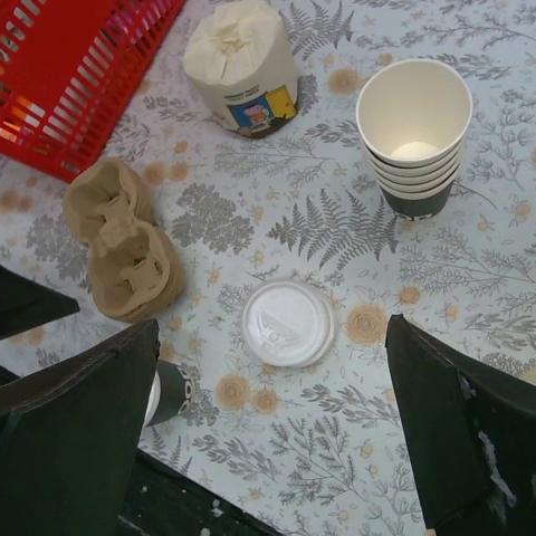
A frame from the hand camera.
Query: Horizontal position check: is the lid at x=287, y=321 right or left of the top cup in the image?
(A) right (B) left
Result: B
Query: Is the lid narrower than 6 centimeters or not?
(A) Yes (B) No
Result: B
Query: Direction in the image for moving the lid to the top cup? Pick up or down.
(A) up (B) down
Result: A
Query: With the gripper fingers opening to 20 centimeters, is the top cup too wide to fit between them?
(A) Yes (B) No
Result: B
